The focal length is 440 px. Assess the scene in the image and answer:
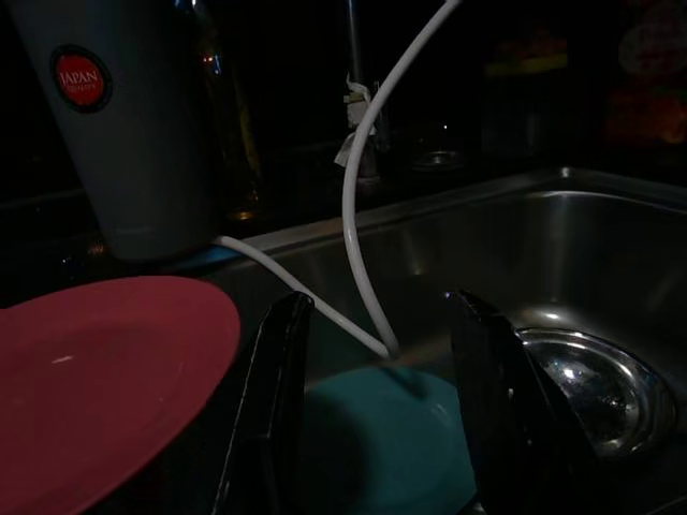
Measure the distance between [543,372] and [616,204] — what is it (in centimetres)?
49.4

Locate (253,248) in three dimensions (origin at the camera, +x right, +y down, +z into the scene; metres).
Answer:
(-0.091, -0.004, 0.436)

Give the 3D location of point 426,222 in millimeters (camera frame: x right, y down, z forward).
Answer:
(91, -34, 492)

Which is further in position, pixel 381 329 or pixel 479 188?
pixel 479 188

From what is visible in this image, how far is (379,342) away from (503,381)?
0.348 metres

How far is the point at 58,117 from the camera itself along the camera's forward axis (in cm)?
34.2

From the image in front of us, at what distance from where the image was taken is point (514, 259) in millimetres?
535

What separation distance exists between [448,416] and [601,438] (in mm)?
136

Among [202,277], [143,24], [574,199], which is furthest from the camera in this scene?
[574,199]

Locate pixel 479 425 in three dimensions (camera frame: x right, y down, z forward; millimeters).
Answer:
(26, 33, 84)

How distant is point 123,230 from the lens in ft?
1.238

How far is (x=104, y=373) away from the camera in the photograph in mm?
241

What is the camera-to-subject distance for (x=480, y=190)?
0.521 meters

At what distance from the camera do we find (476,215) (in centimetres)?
50.9

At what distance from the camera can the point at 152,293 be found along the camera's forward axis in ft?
0.952

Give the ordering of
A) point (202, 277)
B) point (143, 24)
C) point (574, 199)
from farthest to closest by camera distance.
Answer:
point (574, 199) → point (202, 277) → point (143, 24)

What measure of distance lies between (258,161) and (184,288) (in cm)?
21.4

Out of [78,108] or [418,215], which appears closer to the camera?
[78,108]

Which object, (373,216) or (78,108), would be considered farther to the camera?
(373,216)

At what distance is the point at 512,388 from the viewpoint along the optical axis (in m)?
0.072

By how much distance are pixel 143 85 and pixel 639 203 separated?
0.490m

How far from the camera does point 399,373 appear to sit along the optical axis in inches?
19.93

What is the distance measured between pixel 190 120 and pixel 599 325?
49.5 cm
